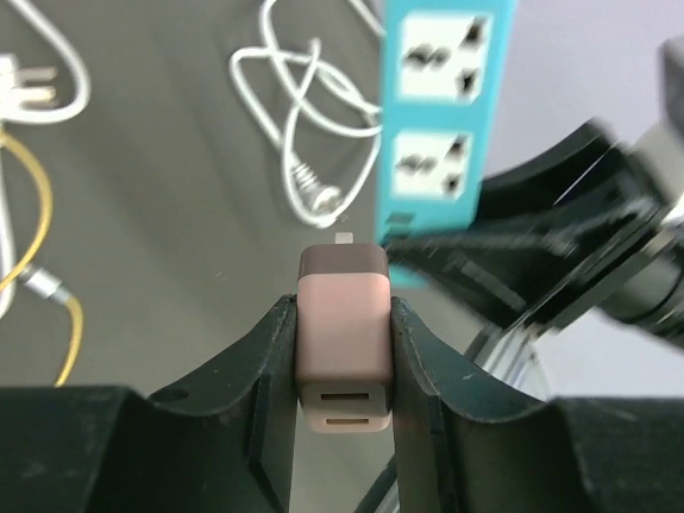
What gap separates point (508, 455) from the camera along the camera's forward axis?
49 millimetres

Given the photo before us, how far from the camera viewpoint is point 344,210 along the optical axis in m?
0.451

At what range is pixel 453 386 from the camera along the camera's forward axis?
0.261 ft

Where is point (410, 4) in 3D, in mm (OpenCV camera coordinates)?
(26, -95, 173)

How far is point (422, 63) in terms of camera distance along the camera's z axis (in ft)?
0.612

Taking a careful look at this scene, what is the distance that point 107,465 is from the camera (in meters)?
0.039

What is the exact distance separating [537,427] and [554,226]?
0.619 feet

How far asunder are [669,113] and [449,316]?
374 millimetres

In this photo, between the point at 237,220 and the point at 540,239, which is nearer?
the point at 540,239

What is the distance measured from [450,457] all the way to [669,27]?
0.547m

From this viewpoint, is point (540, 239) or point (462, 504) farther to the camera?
point (540, 239)

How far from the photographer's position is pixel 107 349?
284mm

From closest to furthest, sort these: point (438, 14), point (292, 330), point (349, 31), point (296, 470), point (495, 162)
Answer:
point (292, 330), point (438, 14), point (296, 470), point (349, 31), point (495, 162)

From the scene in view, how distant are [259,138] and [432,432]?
0.347 meters

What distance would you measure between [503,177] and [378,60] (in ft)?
1.077

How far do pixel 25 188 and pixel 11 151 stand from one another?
0.072 feet

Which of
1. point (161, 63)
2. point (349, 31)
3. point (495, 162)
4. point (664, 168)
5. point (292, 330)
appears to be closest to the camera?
point (292, 330)

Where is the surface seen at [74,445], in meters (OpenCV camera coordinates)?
(-0.020, 0.014, 0.035)

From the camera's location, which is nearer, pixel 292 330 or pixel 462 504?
pixel 462 504

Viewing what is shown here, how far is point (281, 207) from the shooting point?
39.6 centimetres

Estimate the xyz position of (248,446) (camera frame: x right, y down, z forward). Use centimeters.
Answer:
(-1.6, 3.1, 7.7)

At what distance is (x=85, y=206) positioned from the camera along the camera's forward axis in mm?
285

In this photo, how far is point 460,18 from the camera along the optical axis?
17.4 centimetres
